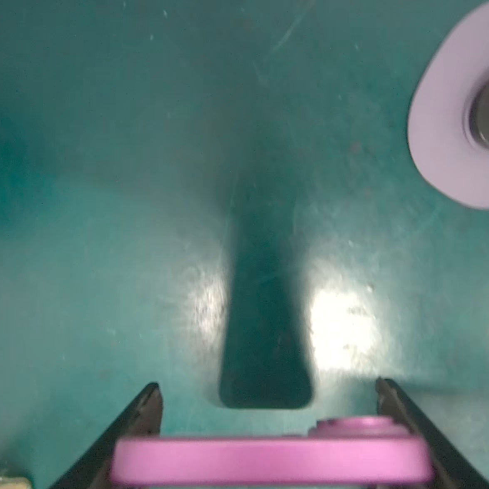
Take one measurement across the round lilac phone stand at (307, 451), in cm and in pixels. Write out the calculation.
Physical span ≈ 6.7 cm
Edges: (113, 458), (428, 448)
Span in the image = sqrt((428 - 113)^2 + (458 - 448)^2) = 315 px
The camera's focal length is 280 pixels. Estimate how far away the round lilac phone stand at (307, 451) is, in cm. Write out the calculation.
Depth = focal length * physical span / span in the image = 280 * 6.7 / 315 = 6.0 cm
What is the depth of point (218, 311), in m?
0.166
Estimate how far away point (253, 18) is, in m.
0.123
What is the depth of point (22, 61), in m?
0.129
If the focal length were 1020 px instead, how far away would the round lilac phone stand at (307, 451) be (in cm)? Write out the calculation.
Depth = focal length * physical span / span in the image = 1020 * 6.7 / 315 = 21.7 cm
